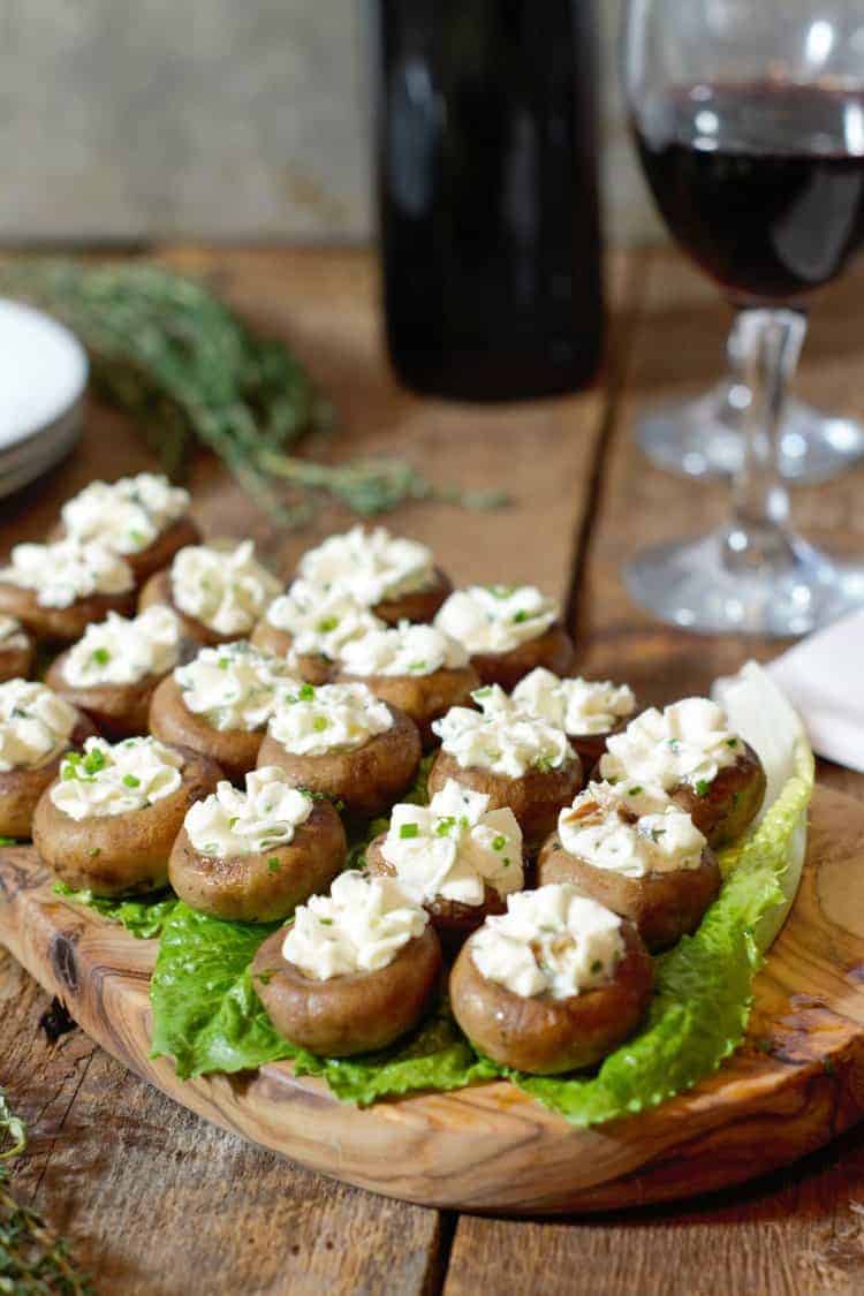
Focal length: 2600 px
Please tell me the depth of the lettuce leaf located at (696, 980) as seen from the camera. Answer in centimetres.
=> Approximately 58.8 centimetres.
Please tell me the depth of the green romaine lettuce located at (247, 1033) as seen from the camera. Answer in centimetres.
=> Approximately 58.7 centimetres.
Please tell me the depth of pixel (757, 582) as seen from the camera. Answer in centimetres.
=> Approximately 86.5 centimetres.
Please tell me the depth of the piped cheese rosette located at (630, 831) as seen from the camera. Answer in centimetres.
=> Approximately 60.5 centimetres.
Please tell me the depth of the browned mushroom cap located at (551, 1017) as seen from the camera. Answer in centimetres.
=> Approximately 55.8 centimetres.
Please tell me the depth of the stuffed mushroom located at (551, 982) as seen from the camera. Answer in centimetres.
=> Approximately 56.5 centimetres.
